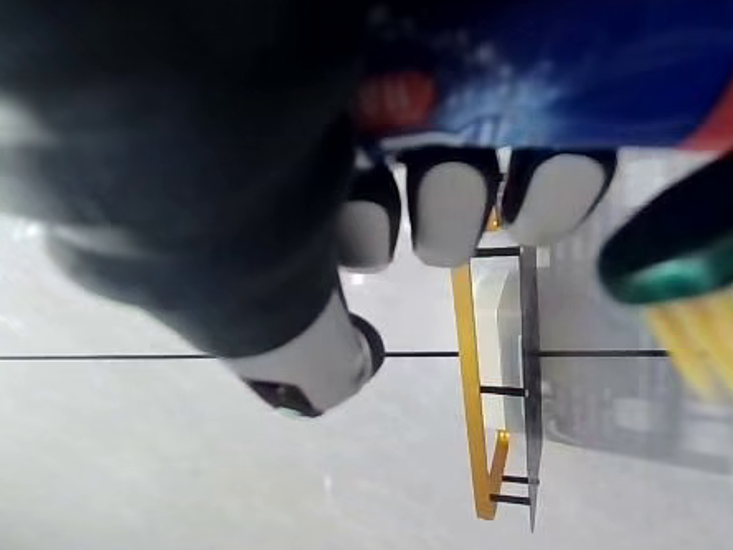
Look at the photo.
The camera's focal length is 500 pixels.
the spot at pixel <423, 311> to the spot at pixel <88, 346> straight line (inches): 17
measured distance the spot at pixel <347, 349> to the spot at pixel <137, 283> (inches): 2
closer one (the spot at pixel <423, 311>, the spot at pixel <200, 275>): spot at pixel <200, 275>
